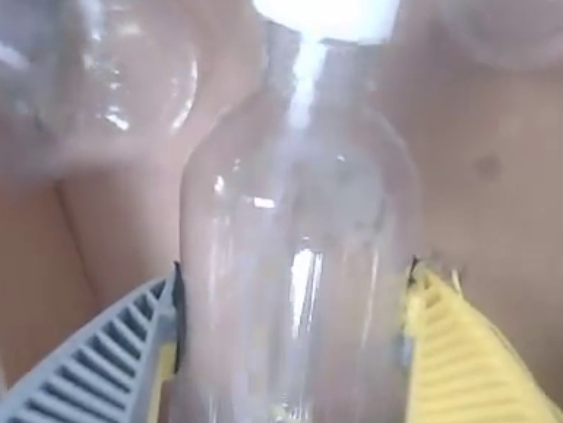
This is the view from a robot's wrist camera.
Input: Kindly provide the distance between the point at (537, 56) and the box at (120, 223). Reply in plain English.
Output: About 110 millimeters, straight-line.
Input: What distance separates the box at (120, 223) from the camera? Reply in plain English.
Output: Close to 169 millimeters.
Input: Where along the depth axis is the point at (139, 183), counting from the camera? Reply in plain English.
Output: Maybe 168 millimeters.
